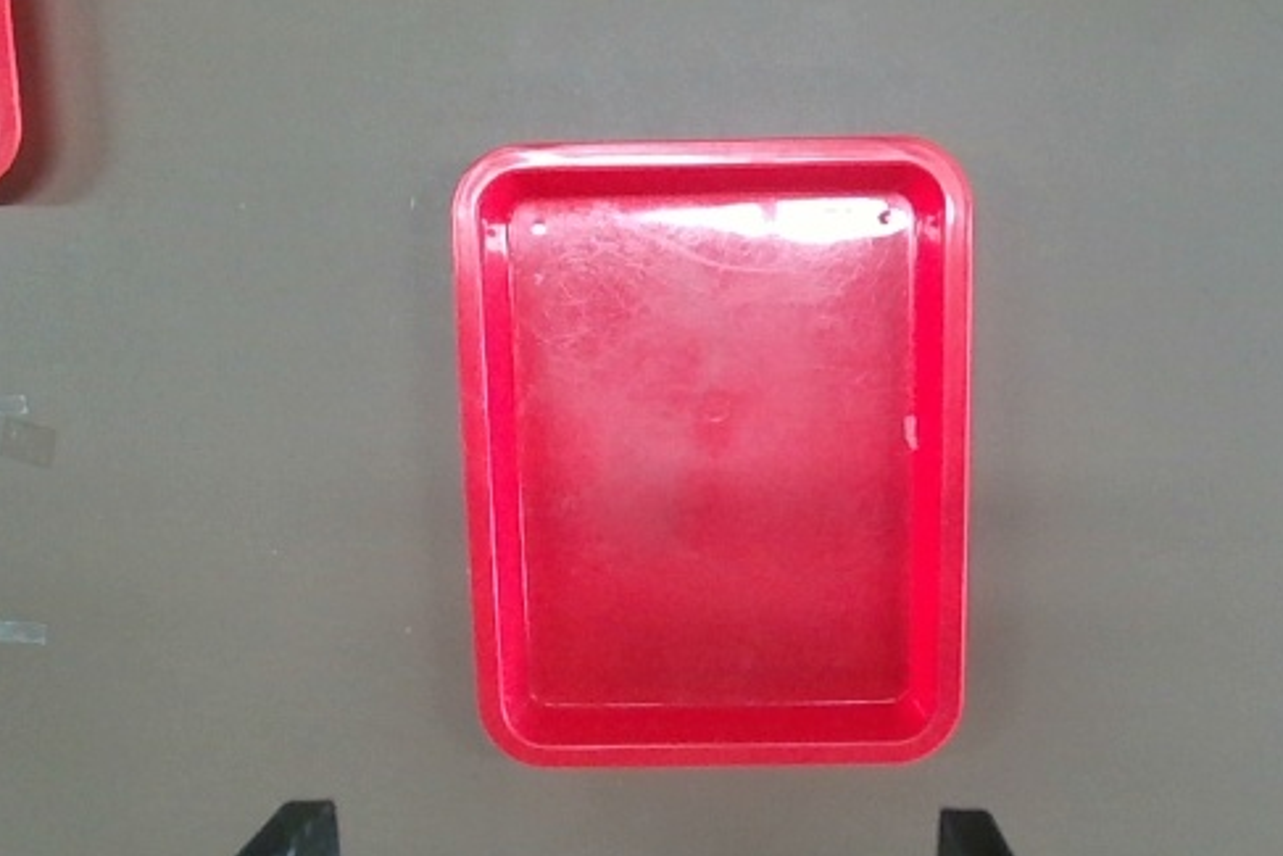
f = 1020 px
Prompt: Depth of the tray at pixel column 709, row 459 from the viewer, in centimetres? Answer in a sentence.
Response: Seen from the camera, the tray at pixel column 709, row 459 lies at a depth of 56.4 centimetres.

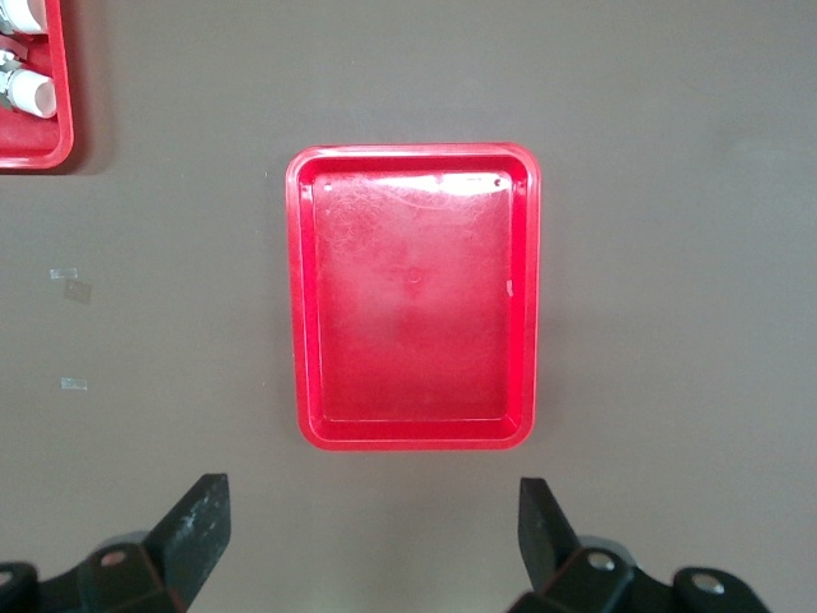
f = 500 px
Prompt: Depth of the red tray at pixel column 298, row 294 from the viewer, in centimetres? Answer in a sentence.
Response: Seen from the camera, the red tray at pixel column 298, row 294 lies at a depth of 53.0 centimetres.

